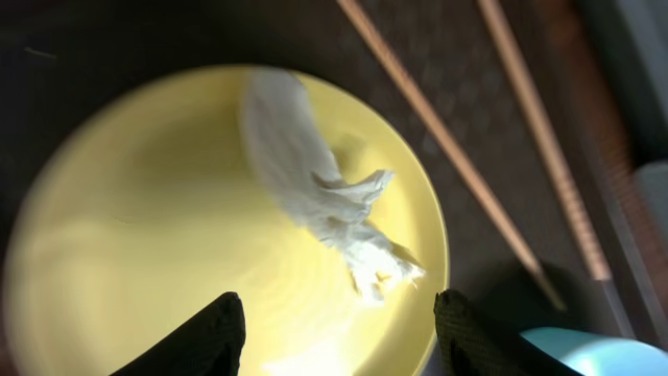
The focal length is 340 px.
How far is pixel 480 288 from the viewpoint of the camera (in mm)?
193

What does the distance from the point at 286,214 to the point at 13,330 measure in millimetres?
124

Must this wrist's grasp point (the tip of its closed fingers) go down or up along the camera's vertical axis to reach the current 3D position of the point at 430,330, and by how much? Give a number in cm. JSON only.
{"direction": "down", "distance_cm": 3.7}

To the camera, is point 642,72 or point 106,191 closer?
point 106,191

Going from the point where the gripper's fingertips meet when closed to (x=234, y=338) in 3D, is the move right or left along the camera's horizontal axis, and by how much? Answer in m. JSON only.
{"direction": "left", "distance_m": 0.028}

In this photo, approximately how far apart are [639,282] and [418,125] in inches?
7.35

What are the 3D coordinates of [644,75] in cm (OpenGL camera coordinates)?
(18.1, 6.6, -19.7)

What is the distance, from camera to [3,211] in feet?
0.467

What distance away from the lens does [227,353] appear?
0.302 ft

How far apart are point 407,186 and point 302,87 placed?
7.0 cm

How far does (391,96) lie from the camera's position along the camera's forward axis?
0.181 metres

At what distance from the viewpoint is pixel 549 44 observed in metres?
0.204

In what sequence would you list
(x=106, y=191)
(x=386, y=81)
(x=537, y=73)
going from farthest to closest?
1. (x=537, y=73)
2. (x=386, y=81)
3. (x=106, y=191)

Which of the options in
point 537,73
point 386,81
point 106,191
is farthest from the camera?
point 537,73

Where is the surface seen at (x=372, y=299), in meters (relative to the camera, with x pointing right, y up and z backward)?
(0.018, -0.057, -0.176)

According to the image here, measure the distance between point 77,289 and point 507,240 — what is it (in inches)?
8.53

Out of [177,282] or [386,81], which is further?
[386,81]

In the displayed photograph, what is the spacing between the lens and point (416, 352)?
168 millimetres

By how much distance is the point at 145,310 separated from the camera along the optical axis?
0.153 meters

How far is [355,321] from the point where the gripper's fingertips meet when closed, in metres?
0.087

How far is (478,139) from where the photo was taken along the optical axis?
0.632 ft

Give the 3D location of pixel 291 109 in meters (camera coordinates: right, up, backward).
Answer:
(-0.020, 0.036, -0.151)

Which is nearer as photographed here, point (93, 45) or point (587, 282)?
point (93, 45)

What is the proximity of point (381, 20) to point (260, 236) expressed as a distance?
0.423ft

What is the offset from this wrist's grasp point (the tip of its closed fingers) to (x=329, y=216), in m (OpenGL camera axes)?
(-0.003, 0.021, -0.061)

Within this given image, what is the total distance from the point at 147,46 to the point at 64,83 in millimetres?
39

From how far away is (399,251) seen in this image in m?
0.175
